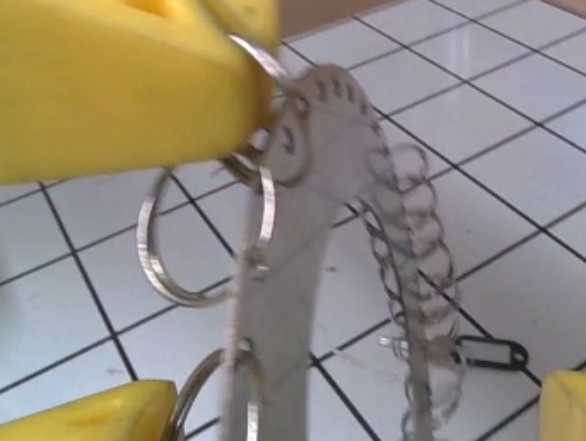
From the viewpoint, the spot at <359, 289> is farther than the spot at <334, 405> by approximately 6.4 centimetres.
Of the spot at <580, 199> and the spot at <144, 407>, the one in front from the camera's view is the spot at <144, 407>.
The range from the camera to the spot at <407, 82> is 67.5 centimetres.
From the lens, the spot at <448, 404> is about 39.8 centimetres away.
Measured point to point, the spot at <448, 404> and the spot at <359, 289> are 10.6 centimetres apart.
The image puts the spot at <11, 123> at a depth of 8.3 centimetres.
